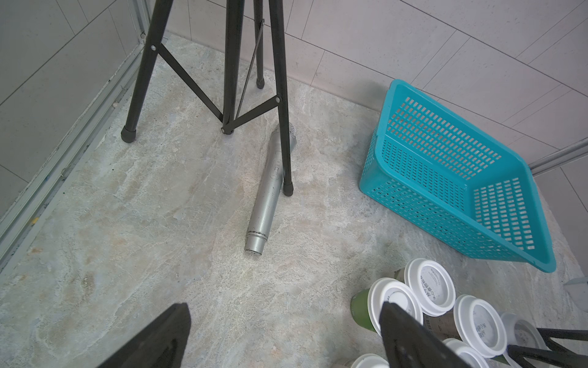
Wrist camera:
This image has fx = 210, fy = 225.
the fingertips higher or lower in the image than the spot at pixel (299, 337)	Higher
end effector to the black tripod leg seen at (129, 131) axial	24.9 centimetres
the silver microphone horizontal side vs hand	Left
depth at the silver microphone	32.6 centimetres
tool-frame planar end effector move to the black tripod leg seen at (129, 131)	23.3 centimetres left, 2.5 centimetres up
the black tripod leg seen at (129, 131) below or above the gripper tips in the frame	Above
